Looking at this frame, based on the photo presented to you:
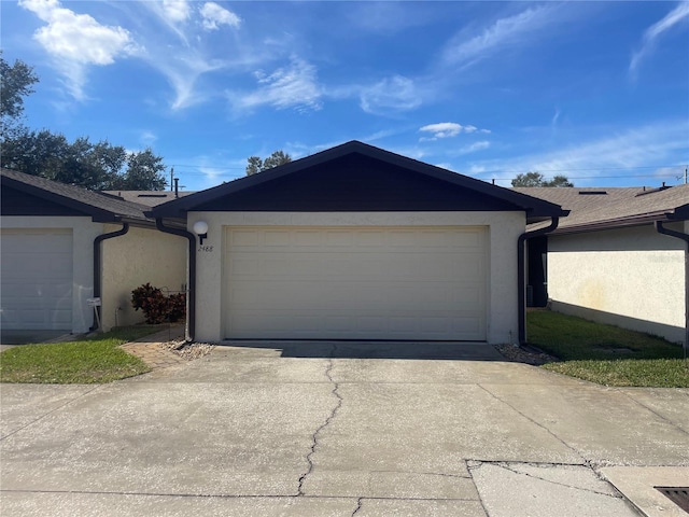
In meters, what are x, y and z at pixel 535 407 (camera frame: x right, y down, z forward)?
(2.14, 1.67, 5.14)

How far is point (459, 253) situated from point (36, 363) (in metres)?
7.28

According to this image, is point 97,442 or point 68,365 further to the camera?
point 68,365

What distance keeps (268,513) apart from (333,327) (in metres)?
5.77

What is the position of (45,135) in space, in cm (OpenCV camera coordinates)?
(-1818, -750, 2786)

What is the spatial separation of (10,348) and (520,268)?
30.1ft

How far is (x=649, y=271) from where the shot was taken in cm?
955

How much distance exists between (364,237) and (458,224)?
1772mm

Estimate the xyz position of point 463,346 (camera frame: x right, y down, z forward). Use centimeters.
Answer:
(216, 159, 831)

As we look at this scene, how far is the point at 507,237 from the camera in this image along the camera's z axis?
8406mm

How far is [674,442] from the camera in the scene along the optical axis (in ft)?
13.7

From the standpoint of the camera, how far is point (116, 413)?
16.3 ft

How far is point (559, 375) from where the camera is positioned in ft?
21.4

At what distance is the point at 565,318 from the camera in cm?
1205

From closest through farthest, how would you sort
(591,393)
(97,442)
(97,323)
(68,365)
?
(97,442), (591,393), (68,365), (97,323)

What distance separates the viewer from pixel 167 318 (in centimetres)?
1155

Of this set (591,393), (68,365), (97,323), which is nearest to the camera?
(591,393)

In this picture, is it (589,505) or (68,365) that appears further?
(68,365)

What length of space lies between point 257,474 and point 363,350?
4.50 m

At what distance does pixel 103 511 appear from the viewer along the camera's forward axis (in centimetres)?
310

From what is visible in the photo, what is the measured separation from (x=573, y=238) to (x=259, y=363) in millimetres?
9975

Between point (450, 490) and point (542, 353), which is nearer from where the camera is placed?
point (450, 490)

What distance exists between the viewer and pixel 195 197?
8.43 metres
